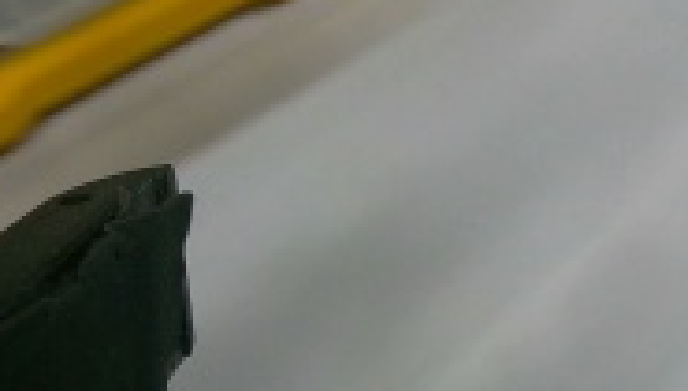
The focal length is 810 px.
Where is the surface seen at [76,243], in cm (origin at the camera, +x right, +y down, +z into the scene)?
(-2.4, 0.4, 8.0)

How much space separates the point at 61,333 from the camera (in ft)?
0.242

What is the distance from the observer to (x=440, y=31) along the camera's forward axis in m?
0.288

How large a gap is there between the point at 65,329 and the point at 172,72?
21.4 centimetres

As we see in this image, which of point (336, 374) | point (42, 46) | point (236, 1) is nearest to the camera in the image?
point (336, 374)

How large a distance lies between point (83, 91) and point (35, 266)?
21.1cm

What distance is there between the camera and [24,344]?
0.069m

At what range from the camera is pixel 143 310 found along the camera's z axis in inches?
3.37

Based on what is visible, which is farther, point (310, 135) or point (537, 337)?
point (310, 135)

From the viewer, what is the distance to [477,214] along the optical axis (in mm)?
249

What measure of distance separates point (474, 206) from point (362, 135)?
0.143 ft

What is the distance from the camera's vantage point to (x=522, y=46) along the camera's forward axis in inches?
11.18

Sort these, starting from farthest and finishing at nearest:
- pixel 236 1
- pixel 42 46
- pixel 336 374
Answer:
pixel 236 1 → pixel 42 46 → pixel 336 374

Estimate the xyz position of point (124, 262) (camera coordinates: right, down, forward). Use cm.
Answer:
(-2.0, 0.6, 8.2)

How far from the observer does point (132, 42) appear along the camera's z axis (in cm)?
26.4

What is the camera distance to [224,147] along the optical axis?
0.263m

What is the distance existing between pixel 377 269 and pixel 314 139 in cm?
5.0

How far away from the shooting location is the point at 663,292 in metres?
0.233

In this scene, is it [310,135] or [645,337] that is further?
[310,135]

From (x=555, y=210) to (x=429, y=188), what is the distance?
4.1 cm

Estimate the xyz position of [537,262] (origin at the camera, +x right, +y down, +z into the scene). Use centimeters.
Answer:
(5.9, 2.0, 24.0)

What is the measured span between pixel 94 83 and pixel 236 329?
0.098 m

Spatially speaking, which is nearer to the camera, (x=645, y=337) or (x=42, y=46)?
(x=645, y=337)
